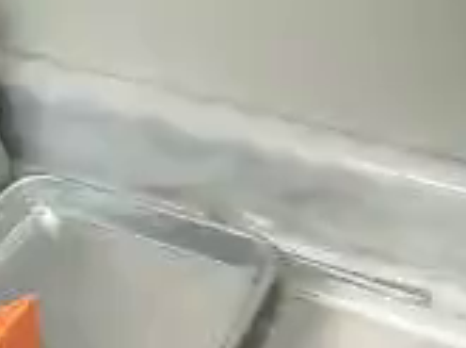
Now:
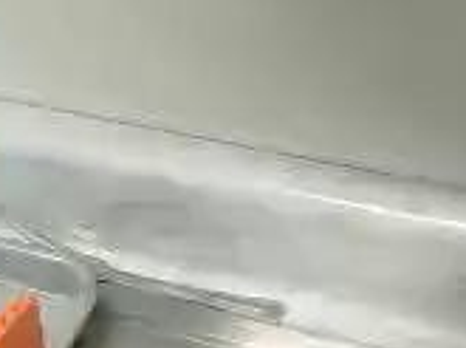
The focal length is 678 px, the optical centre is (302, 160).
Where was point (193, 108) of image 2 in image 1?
[374, 114]
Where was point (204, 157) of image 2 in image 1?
[378, 156]
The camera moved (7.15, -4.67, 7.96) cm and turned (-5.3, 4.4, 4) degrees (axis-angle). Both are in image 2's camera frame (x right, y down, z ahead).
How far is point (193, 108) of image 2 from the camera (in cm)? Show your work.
In image 1: (374, 114)
Lens distortion: small
Without the rotation = (374, 114) rotated by (5.3, -4.4, -4) degrees = (317, 48)
Disparity in x = 317 - 193 = 124 px
Pixels from centre = 317 - 302 = 15 px
Depth = (focal length * move right - pixels from centre * move ahead) / disparity = (678 * 7.15 - 15 * 7.96) / 124 = (4847.7 - 119.4) / 124 = 4728.3 / 124 = 38.1 cm
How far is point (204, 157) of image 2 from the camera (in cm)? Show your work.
In image 1: (378, 156)
Lens distortion: small
Without the rotation = (378, 156) rotated by (5.3, -4.4, -4) degrees = (323, 90)
Disparity in x = 323 - 204 = 119 px
Pixels from centre = 323 - 302 = 21 px
Depth = (focal length * move right - pixels from centre * move ahead) / disparity = (678 * 7.15 - 21 * 7.96) / 119 = (4847.7 - 167.16) / 119 = 4680.54 / 119 = 39.3 cm
